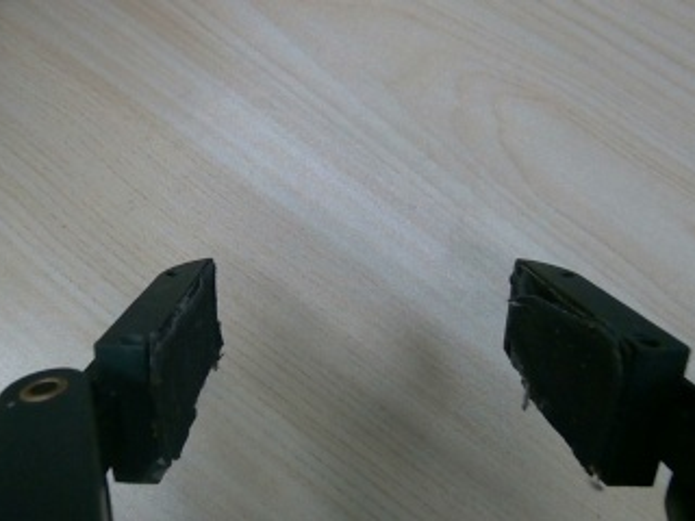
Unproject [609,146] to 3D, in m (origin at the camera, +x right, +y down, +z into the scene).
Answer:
(0.081, -0.035, 0.150)

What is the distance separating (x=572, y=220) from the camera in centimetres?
14.2

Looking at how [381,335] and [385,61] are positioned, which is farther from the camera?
[385,61]

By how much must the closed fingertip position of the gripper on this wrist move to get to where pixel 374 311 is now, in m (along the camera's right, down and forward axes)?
(0.005, 0.007, 0.016)

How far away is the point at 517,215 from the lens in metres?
0.14

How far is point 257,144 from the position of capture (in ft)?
0.45

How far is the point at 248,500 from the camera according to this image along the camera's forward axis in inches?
4.45

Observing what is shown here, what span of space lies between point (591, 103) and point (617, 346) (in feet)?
0.36

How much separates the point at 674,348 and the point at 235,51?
13.4 centimetres

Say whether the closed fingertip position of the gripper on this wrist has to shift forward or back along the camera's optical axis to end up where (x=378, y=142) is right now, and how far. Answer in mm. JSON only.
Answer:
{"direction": "forward", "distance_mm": 29}

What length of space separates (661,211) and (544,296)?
0.09 m

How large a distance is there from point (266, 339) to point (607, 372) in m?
0.08

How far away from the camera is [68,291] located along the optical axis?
12.0 cm

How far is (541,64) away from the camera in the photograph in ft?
0.51

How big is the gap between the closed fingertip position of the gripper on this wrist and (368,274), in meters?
0.02

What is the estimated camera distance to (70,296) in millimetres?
120

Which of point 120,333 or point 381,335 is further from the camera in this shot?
point 381,335

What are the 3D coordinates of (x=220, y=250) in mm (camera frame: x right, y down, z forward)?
(-35, -3, 127)

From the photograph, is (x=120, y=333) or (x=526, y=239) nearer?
(x=120, y=333)

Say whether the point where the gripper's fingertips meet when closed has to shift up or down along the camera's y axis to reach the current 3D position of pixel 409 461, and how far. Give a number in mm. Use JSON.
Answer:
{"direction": "down", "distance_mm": 44}

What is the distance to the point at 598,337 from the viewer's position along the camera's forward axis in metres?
0.07

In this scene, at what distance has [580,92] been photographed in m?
0.15

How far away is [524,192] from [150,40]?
122 mm

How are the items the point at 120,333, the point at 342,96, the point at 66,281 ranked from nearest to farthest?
the point at 120,333 → the point at 66,281 → the point at 342,96

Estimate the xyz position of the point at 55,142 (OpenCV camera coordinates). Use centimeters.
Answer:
(-8.4, -3.4, 13.0)

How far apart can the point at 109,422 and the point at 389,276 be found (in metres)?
0.08

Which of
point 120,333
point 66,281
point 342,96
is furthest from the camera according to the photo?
point 342,96
